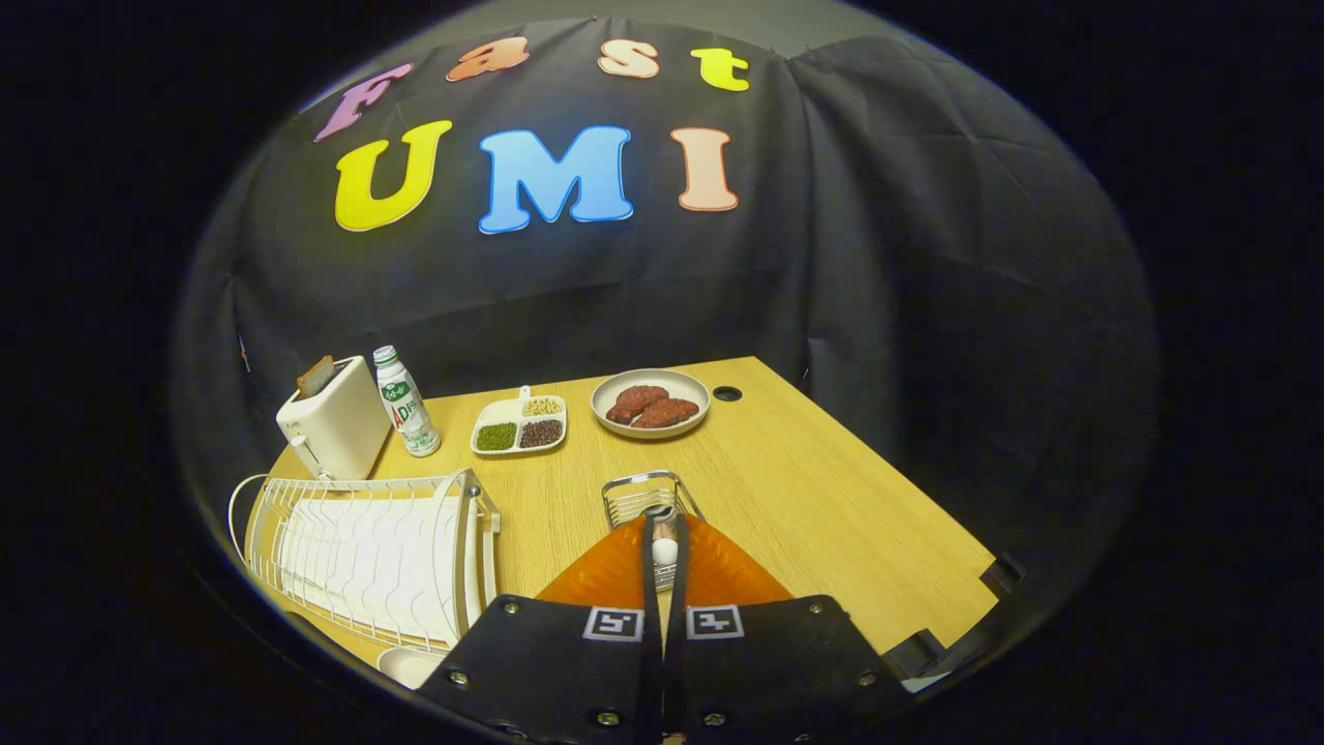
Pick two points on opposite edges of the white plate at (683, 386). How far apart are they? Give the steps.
Physical size ≈ 19.2 cm
Edge pixels: (591, 403), (709, 403)
Apparent size = 709 - 591 = 118 px
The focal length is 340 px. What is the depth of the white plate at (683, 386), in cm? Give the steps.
Distance = focal length * physical size / apparent size = 340 * 19.2 / 118 = 55.3 cm
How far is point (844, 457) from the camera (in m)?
0.400
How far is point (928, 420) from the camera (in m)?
0.638
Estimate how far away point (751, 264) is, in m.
0.849
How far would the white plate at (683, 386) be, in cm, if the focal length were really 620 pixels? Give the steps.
Distance = focal length * physical size / apparent size = 620 * 19.2 / 118 = 100.9 cm
